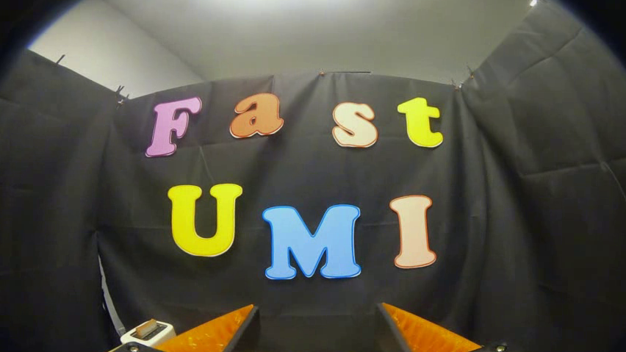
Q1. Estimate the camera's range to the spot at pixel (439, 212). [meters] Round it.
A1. About 0.81 meters.

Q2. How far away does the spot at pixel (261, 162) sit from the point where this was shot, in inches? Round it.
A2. About 35 inches.

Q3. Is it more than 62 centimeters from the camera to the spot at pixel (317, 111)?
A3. Yep.

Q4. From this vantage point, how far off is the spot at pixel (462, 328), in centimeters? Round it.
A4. About 62 centimeters.

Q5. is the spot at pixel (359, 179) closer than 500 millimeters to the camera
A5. Nope.

